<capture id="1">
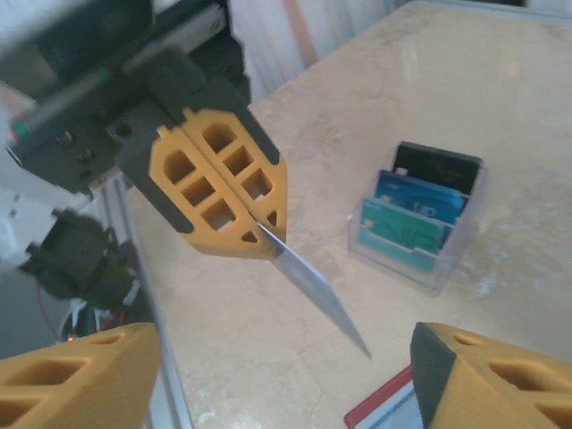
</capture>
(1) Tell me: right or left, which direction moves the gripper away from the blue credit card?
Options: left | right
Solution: left
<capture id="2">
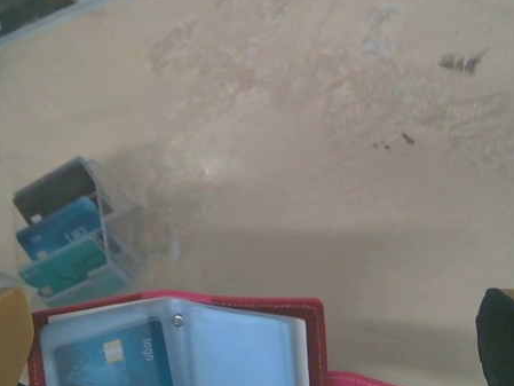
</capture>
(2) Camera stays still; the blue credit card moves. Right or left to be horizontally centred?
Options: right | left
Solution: right
